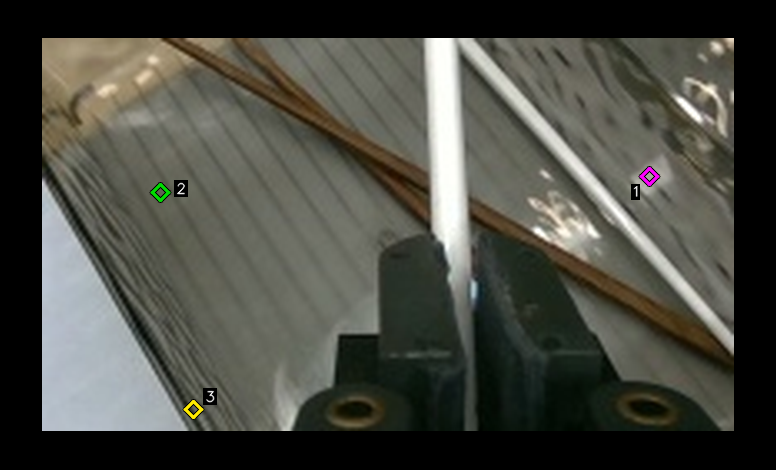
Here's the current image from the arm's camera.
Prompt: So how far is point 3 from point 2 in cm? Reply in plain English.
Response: Measured in 3D, the distance from point 3 to point 2 is 12.2cm.

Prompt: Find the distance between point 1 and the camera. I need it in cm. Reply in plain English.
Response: Point 1 is at a depth of 22.7cm.

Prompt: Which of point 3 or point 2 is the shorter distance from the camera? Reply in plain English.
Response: Of point 3 and point 2, nearest the camera position is point 3.

